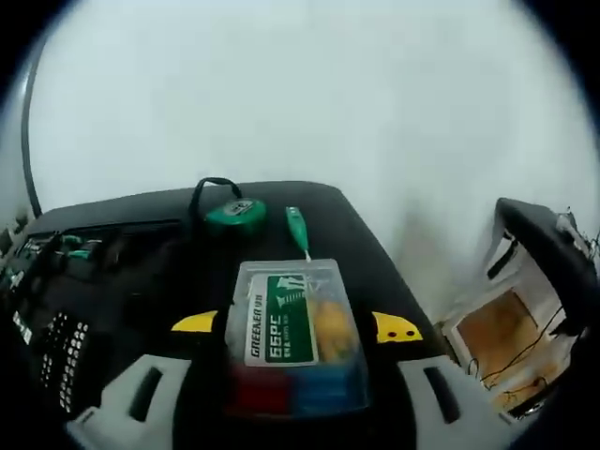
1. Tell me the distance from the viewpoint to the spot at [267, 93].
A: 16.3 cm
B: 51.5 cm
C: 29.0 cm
C
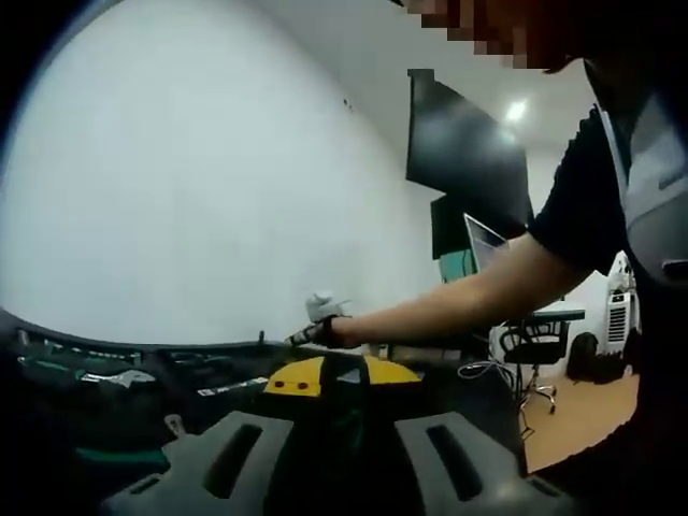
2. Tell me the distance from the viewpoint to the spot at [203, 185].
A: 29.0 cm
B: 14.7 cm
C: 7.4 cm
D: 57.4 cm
D
